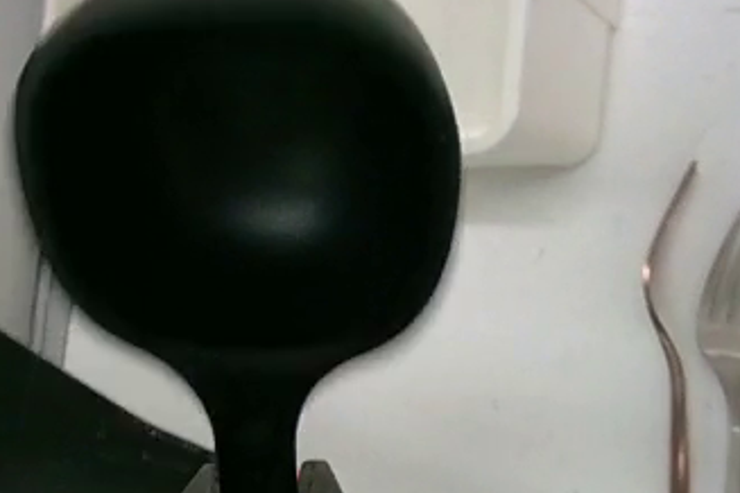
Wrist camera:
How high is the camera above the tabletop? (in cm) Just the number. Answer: 34.5
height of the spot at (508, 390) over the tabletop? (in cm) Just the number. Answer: 0.0
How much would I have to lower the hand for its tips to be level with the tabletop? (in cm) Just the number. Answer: 23.8
